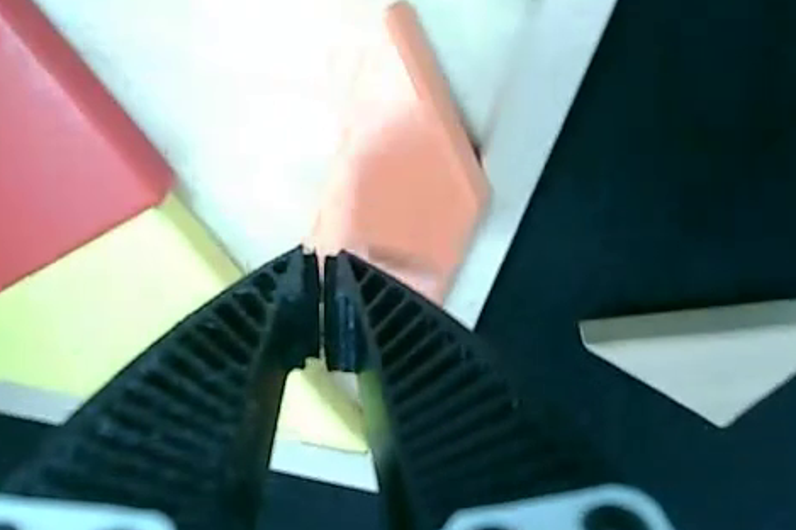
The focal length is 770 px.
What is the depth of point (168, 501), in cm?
8.1
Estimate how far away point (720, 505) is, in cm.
17.7
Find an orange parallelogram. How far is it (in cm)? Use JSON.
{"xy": [409, 182], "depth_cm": 13.4}
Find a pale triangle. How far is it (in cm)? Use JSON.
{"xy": [722, 352], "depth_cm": 15.1}
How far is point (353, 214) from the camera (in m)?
0.138
